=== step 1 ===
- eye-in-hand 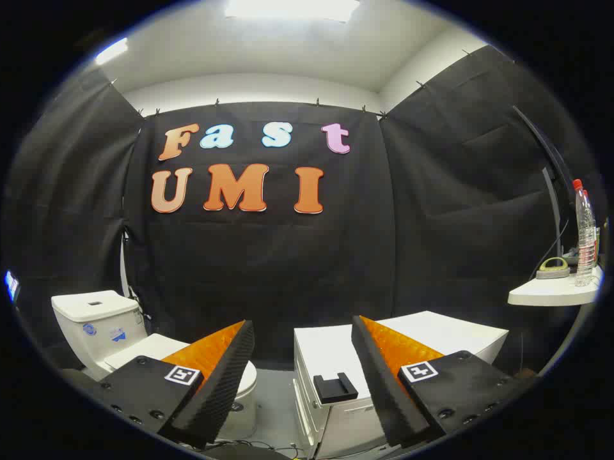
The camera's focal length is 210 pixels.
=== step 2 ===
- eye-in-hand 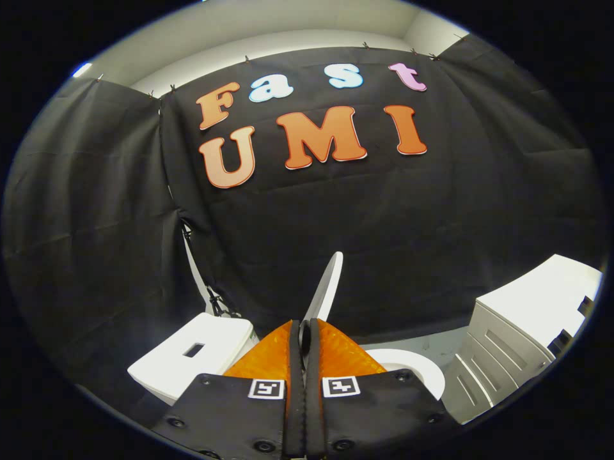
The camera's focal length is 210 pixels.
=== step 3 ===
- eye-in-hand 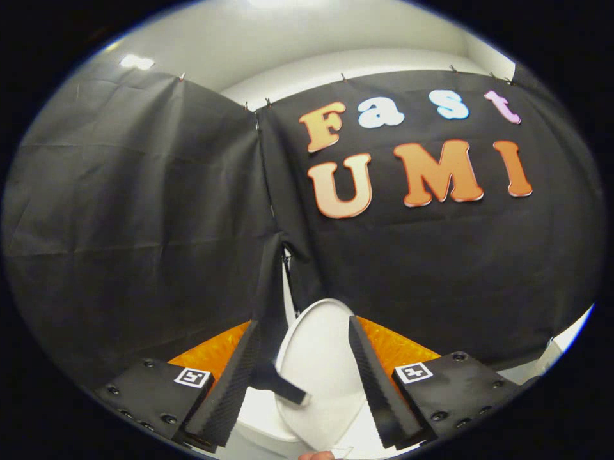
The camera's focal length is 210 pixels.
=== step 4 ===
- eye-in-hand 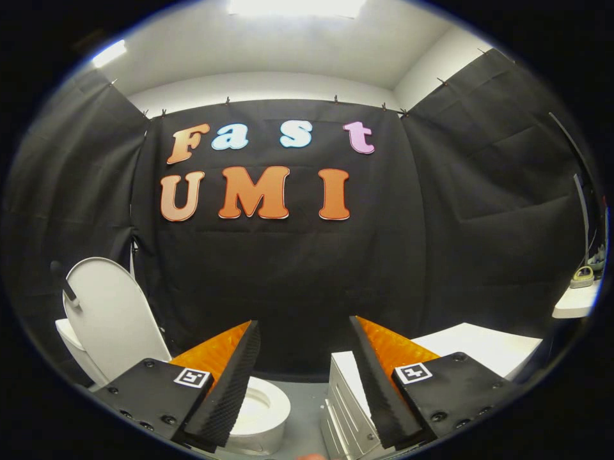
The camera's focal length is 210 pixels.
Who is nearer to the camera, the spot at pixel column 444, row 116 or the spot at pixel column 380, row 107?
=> the spot at pixel column 444, row 116
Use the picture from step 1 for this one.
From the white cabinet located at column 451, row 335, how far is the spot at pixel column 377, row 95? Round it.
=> 216 cm
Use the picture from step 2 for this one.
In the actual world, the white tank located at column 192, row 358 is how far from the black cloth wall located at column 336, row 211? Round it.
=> 82 cm
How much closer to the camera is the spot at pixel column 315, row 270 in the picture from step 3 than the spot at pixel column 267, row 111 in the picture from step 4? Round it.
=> 22 cm
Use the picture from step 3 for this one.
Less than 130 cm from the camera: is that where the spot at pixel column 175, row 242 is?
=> yes
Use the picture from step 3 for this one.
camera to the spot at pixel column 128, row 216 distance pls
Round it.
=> 45 cm
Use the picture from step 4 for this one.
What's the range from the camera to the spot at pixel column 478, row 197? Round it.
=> 81 cm
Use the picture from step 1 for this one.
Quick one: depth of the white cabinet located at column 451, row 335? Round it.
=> 44 cm
